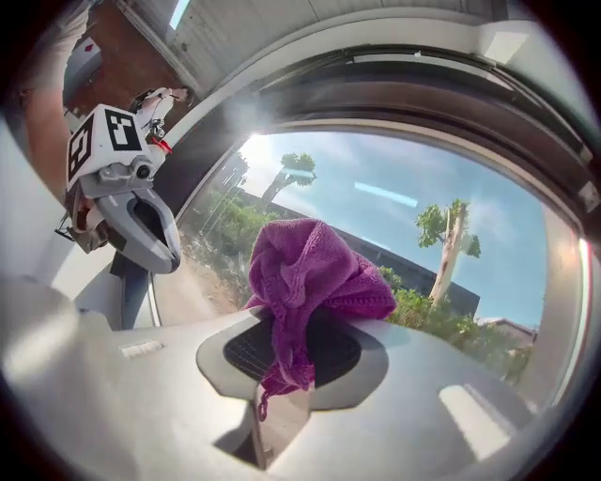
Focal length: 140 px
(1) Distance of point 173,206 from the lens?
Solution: 32.9 centimetres.
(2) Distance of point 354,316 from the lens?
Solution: 8.2 centimetres.
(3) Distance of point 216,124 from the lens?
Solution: 32.5 centimetres.
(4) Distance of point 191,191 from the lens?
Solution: 35.1 centimetres.
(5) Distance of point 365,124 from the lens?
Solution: 21.0 centimetres.
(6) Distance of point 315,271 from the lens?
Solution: 8.5 centimetres.
